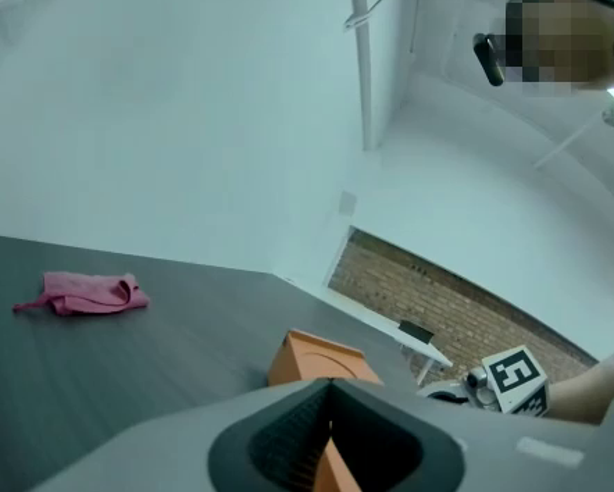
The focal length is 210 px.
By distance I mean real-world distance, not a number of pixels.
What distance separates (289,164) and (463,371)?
2226 mm

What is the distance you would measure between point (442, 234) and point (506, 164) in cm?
108.2

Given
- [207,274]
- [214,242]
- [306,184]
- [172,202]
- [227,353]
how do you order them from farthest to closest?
[306,184] → [214,242] → [207,274] → [172,202] → [227,353]

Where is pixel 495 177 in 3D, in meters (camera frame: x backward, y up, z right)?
(-1.550, 0.733, 1.762)

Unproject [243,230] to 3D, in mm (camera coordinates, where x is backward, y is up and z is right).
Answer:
(-851, 68, -256)

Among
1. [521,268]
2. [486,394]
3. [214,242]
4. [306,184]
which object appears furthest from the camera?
[521,268]

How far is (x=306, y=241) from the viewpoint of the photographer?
4.957ft

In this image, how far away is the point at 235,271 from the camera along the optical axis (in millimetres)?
840

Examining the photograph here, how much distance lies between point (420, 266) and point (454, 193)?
2.442 feet

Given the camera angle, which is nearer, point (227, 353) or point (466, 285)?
point (227, 353)

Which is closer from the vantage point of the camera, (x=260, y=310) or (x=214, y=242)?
(x=260, y=310)

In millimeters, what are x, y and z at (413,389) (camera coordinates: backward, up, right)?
(-397, -347, 258)

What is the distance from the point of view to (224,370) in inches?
9.39

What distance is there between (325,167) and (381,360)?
110.9cm

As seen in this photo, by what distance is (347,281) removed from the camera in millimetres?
1920

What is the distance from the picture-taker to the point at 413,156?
1806 millimetres

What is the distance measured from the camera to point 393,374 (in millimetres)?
457

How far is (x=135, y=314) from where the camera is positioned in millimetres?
258

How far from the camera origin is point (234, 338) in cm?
33.3

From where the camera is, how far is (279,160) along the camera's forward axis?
865 millimetres

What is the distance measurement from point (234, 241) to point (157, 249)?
1.044 ft

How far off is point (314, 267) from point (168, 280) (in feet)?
4.693

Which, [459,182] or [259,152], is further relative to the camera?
[459,182]
